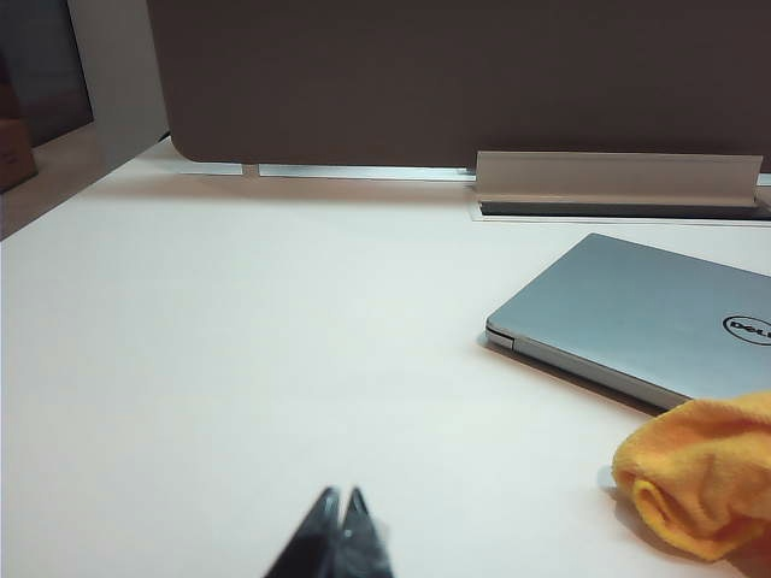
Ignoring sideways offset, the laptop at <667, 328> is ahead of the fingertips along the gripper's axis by 27.6 centimeters.
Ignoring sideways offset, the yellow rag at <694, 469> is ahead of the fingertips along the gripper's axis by 12.5 centimeters.
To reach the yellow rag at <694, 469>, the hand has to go right.
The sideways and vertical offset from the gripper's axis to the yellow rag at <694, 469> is 15.1 centimeters to the right and 12.3 centimeters down.
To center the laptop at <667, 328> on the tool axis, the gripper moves 20.6 centimeters to the right and 14.0 centimeters down.
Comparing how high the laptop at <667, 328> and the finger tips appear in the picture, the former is higher.
